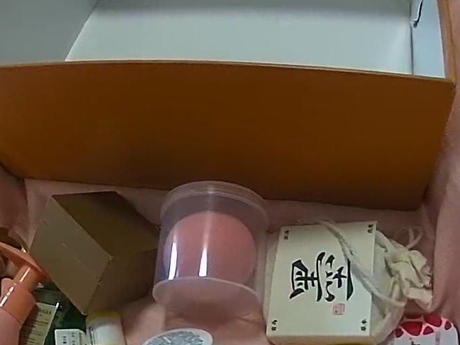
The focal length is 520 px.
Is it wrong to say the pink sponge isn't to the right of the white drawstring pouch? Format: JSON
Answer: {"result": "no"}
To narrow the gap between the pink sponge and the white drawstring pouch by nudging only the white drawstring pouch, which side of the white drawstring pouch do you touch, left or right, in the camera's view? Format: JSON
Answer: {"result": "right"}
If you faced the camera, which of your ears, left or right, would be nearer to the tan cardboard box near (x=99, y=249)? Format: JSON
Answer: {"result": "right"}
